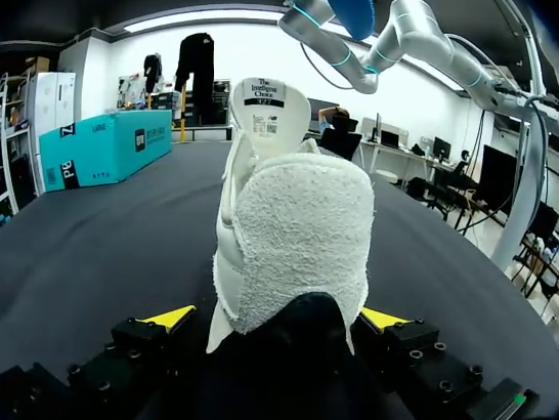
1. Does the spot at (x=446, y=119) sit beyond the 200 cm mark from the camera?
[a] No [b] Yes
[b]
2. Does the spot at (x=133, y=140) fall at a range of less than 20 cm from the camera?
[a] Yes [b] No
[b]
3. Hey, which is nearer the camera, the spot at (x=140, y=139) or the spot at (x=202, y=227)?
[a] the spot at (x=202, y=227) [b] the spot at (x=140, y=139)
[a]
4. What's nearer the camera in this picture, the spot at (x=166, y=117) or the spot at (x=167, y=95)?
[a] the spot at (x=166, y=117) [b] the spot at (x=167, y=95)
[a]
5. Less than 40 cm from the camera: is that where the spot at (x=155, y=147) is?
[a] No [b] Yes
[a]
